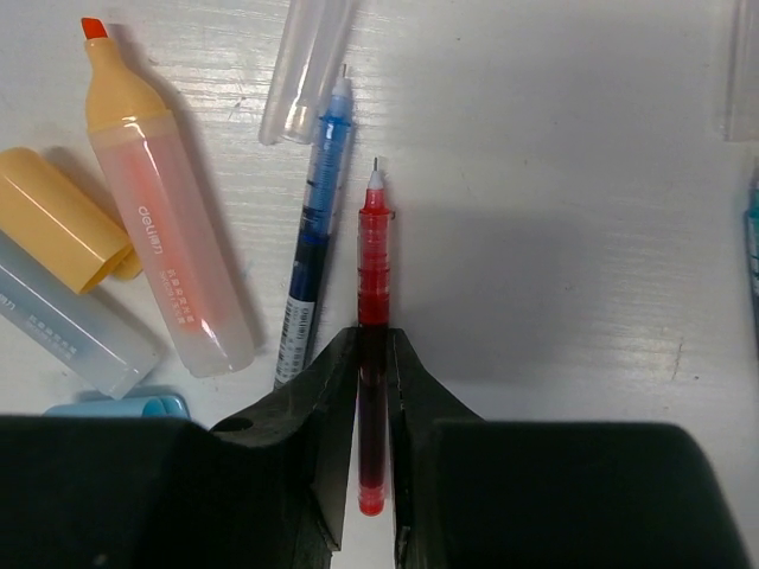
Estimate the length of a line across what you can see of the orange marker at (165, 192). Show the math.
True size ≈ 2.3 cm
Edge pixels: (119, 211), (196, 180)
Size in pixels = sqrt((196 - 119)^2 + (211 - 180)^2) = 83 px
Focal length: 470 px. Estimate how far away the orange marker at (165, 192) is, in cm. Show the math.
Depth = focal length * true size / size in pixels = 470 * 2.3 / 83 = 13.0 cm
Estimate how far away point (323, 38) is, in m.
0.12
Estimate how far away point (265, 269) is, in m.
0.14
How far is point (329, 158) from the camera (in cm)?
12.8
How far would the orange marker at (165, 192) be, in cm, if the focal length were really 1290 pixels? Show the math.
Depth = focal length * true size / size in pixels = 1290 * 2.3 / 83 = 35.7 cm
